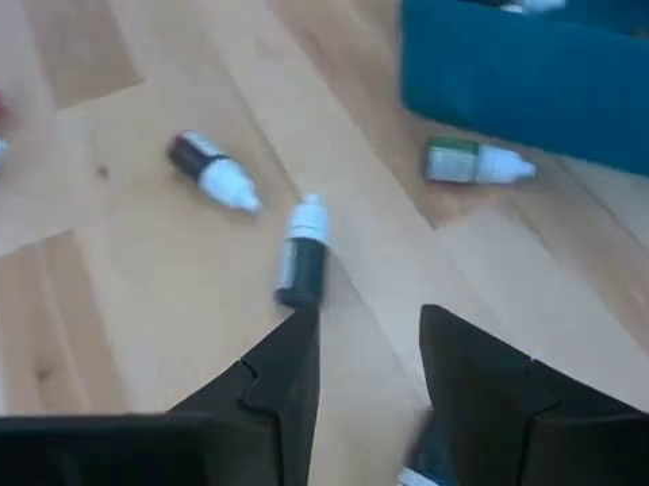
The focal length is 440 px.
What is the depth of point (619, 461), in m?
0.043
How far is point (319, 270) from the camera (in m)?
0.166
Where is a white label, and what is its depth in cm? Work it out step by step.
Location: (452, 164)
Edges: (428, 162), (476, 169)
Span in pixels = sqrt((476 - 428)^2 + (169 - 162)^2) = 49 px
Actual span ≈ 2.2 cm
Distance = focal length * actual span / span in pixels = 440 * 2.2 / 49 = 19.8 cm
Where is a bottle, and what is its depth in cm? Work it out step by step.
Location: (196, 155)
Edges: (201, 189), (230, 158)
Span in pixels = sqrt((230 - 201)^2 + (189 - 158)^2) = 42 px
Actual span ≈ 1.8 cm
Distance = focal length * actual span / span in pixels = 440 * 1.8 / 42 = 18.9 cm
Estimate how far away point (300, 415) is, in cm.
7.7
